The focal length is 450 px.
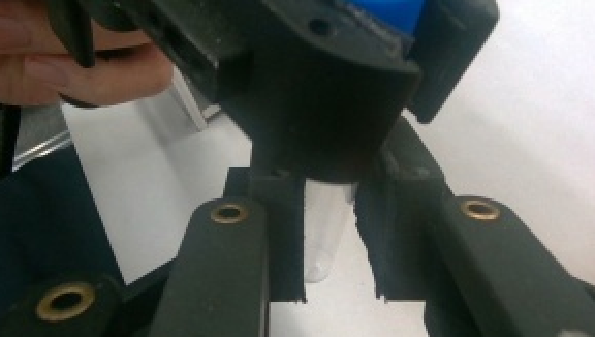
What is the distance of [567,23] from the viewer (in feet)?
0.91

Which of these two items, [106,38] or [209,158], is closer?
[106,38]

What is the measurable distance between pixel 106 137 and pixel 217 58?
25.1cm

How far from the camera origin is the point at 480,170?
226mm

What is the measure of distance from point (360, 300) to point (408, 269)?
0.398 ft

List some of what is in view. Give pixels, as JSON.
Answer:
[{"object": "clear tube", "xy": [327, 232]}]

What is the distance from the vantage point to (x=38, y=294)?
0.06m

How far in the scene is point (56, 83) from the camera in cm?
14.0

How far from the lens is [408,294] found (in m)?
0.09

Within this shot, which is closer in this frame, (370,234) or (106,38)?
(370,234)

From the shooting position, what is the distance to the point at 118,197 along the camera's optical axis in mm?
260

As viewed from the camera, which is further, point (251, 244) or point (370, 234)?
point (370, 234)

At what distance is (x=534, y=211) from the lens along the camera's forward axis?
0.21 metres

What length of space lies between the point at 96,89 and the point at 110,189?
0.447ft

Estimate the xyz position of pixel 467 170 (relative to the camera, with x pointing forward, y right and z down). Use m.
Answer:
(0.227, 0.086, 0.001)

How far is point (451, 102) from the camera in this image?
0.26 meters

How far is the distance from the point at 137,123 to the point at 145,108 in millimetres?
13

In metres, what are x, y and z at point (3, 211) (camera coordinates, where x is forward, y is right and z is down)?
(0.313, -0.206, 0.030)
